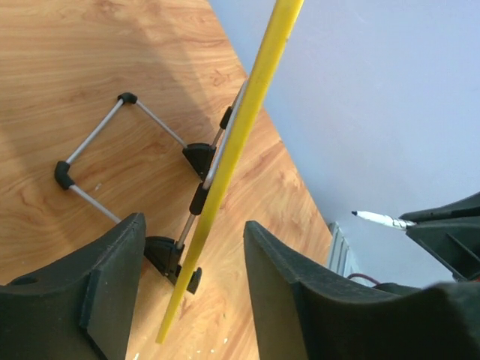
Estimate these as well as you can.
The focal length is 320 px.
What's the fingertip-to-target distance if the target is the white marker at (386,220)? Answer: 9.1 inches.
